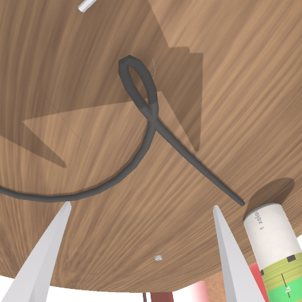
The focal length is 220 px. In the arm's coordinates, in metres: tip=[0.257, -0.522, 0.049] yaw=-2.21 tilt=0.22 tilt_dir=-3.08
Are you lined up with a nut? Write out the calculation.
Nut: pixel (158, 257)
Going straight down, the gripper lands at: (136, 168)
Gap right in the image ~ 0.014 m
Gap up in the image ~ -0.194 m
Image right, in the arm's axes = (cos(yaw), sin(yaw)) = (cos(-2.21), sin(-2.21)) = (-0.597, -0.803)
Image up, in the arm's axes = (-sin(yaw), cos(yaw)) = (0.803, -0.597)
Move = gap right * image right + gap up * image up = 0.014 * (-0.597, -0.803) + (-0.194) * (0.803, -0.597) = (-0.164, 0.105) m
Goal = tip + move = (0.257, -0.522) + (-0.164, 0.105) = (0.093, -0.417) m
Distance to move = sqrt((-0.164)**2 + 0.105**2) = 0.195 m
Lined up (within 0.02 m)? 0.195 >= 0.02, so no
